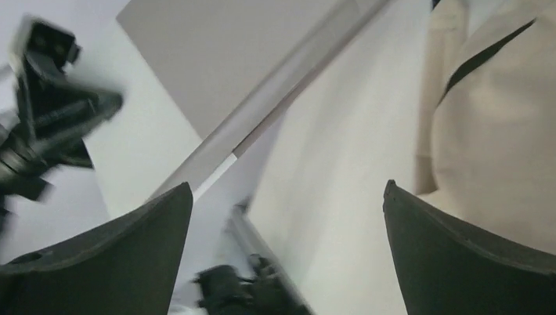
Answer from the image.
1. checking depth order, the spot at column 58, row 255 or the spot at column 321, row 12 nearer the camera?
the spot at column 58, row 255
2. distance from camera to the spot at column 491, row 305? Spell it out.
seven centimetres
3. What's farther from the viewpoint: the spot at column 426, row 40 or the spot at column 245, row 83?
the spot at column 426, row 40
